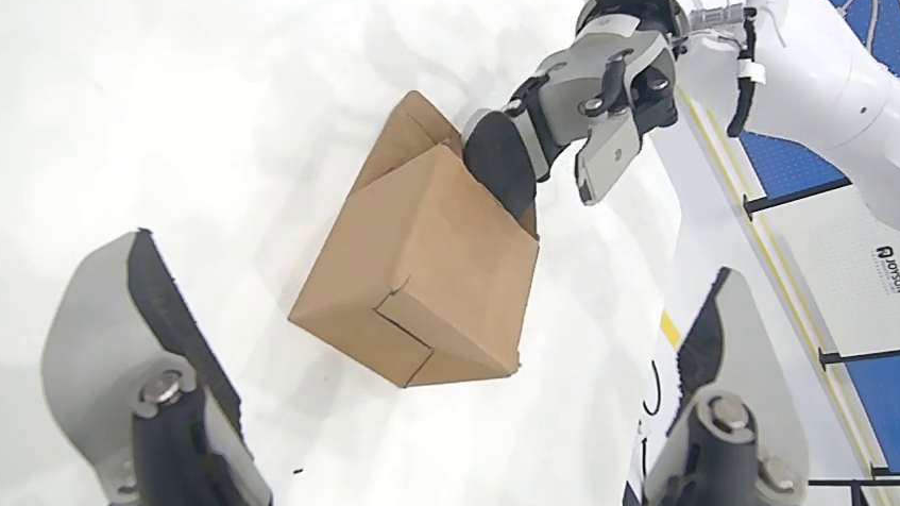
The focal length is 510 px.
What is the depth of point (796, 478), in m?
0.077
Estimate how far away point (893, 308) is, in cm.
312.1
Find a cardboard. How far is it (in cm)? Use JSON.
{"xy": [422, 275], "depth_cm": 21.5}
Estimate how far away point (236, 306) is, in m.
0.228
